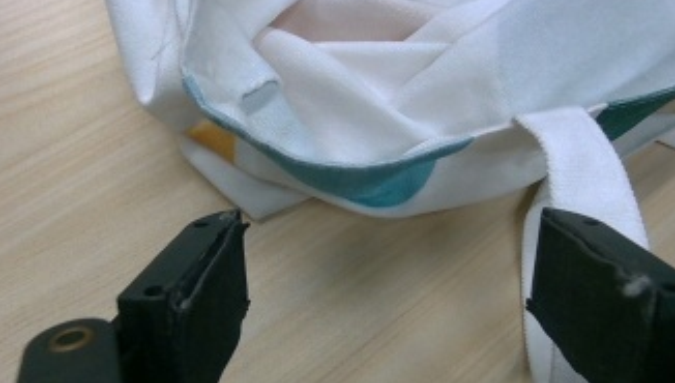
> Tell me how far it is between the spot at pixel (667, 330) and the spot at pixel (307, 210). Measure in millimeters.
Approximately 141 millimeters.
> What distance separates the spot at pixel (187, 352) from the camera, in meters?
Approximately 0.070 meters.
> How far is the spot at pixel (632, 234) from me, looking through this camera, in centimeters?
Approximately 9.2 centimeters.
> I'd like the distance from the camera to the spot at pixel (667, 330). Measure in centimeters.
Approximately 6.2 centimeters.
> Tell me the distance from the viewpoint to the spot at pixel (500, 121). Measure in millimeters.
Approximately 165 millimeters.
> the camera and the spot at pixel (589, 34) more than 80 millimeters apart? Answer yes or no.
Yes.
